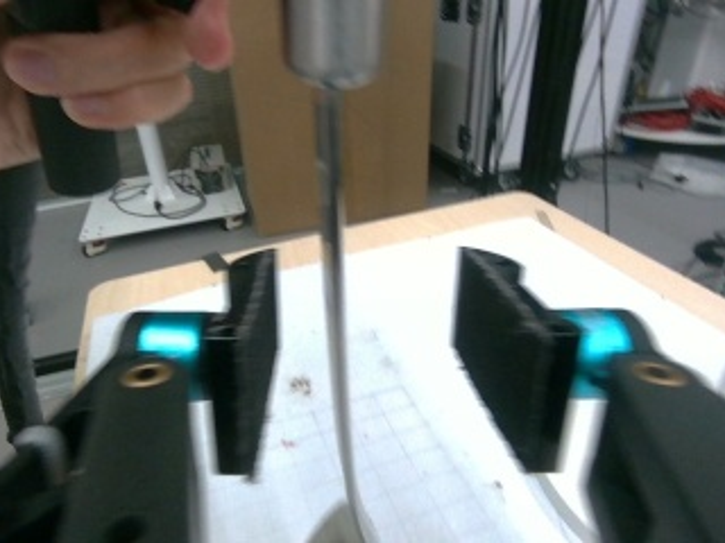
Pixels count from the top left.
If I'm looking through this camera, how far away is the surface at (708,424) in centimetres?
6cm.

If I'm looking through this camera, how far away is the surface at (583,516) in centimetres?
28cm.

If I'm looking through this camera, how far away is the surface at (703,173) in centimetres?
245cm.

